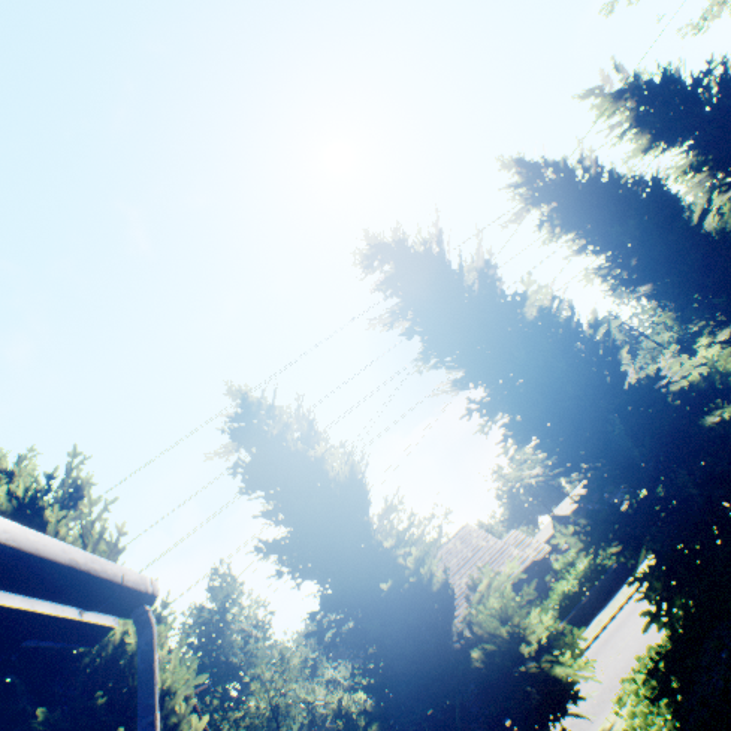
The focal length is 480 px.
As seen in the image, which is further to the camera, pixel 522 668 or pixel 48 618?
pixel 522 668

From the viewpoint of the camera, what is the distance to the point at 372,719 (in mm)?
7995

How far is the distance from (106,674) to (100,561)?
25.1ft

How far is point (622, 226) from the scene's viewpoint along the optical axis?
12553mm

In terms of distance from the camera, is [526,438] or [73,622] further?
[526,438]

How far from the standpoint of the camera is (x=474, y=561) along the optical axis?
30.4 metres

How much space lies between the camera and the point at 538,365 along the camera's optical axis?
1012 cm

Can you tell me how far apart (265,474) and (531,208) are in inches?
468

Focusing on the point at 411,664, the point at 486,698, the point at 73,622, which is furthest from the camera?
the point at 411,664

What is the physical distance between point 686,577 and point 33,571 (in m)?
9.04

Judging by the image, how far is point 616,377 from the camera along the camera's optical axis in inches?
406

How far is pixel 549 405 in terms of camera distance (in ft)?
31.8

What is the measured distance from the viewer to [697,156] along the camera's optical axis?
15.0m

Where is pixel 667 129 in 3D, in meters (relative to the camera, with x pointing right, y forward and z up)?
(9.78, 15.58, 7.72)

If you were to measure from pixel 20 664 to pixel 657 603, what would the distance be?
11.2 metres

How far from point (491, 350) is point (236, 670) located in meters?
81.9

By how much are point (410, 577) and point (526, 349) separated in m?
5.73

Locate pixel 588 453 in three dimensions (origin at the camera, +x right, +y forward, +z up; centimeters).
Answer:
(446, 995, -174)

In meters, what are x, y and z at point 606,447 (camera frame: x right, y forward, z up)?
(4.70, 9.71, -1.58)

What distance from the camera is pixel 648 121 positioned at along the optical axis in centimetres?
1569

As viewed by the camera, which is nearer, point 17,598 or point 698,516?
point 17,598

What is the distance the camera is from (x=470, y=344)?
37.4ft

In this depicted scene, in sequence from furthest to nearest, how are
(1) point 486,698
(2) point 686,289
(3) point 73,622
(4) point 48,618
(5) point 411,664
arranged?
(2) point 686,289, (5) point 411,664, (1) point 486,698, (3) point 73,622, (4) point 48,618
